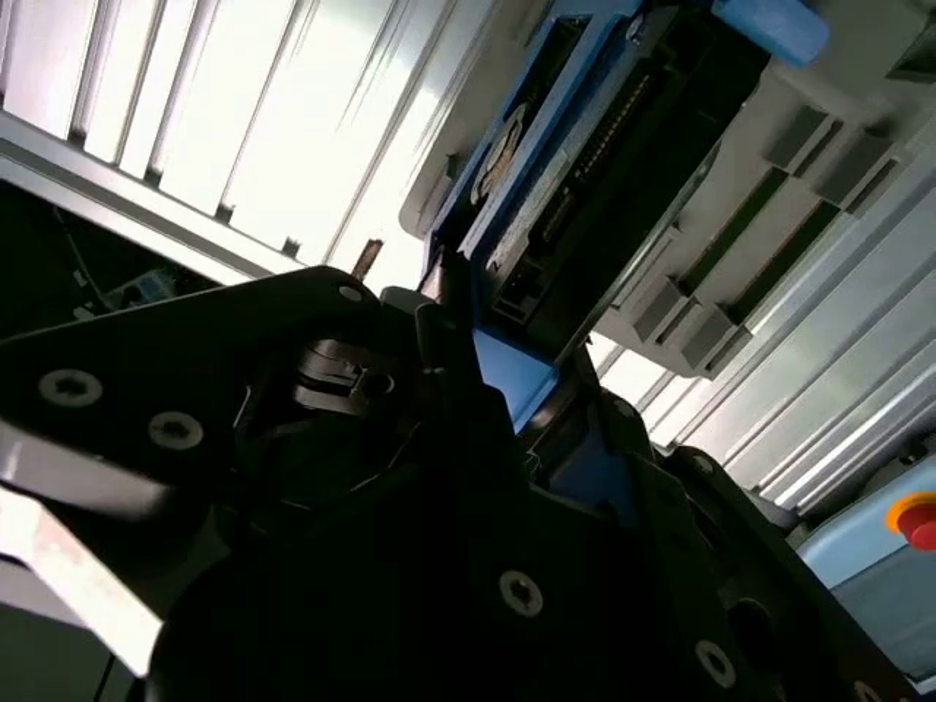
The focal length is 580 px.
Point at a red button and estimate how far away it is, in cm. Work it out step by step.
Location: (917, 522)
Edge pixels: (916, 505), (916, 547)
Size in pixels = 547 − 505 = 42 px
Real size ≈ 2.6 cm
Distance from the camera = focal length × real size / size in pixels = 580 × 2.6 / 42 = 35.9 cm
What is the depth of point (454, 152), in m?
0.293
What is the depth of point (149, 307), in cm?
8.3
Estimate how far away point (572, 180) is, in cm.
12.2
